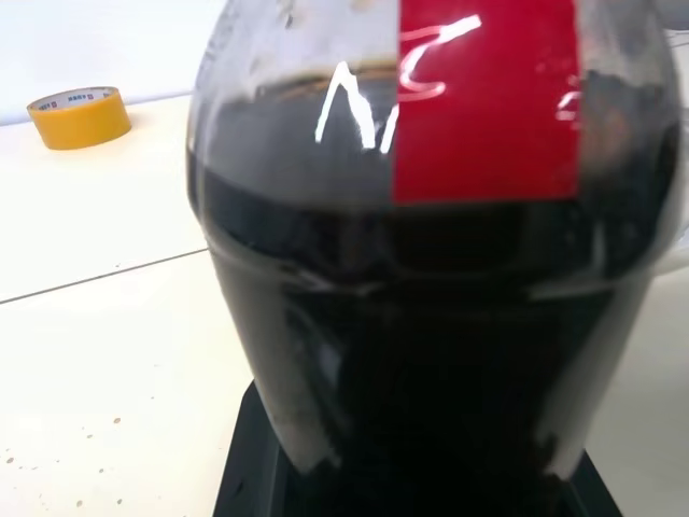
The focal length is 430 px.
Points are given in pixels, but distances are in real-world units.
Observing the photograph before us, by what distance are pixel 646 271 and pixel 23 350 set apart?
27.4cm

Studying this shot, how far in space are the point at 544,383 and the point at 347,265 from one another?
0.05m

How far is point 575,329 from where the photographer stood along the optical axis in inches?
4.56

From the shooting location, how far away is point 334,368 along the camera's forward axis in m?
0.10

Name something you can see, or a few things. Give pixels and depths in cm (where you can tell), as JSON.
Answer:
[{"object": "bottle", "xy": [431, 269], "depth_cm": 10.6}, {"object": "dark drink", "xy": [431, 357], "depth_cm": 9.4}, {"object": "red label", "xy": [486, 97]}]

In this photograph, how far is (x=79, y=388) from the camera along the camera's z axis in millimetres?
180

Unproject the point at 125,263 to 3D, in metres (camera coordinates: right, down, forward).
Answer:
(-0.130, 0.001, 0.251)

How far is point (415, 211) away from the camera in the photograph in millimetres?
116

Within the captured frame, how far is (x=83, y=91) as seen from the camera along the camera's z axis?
45.2 centimetres

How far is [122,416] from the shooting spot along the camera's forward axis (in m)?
0.17

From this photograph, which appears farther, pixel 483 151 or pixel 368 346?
pixel 483 151

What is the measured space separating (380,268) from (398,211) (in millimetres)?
20

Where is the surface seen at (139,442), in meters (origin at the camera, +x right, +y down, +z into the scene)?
(-0.077, 0.068, 0.159)

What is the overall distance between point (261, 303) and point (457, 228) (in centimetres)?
5.6

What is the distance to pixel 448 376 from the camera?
0.09 m

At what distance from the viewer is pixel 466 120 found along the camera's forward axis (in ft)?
0.47

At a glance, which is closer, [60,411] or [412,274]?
[412,274]

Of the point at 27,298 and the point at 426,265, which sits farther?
the point at 27,298
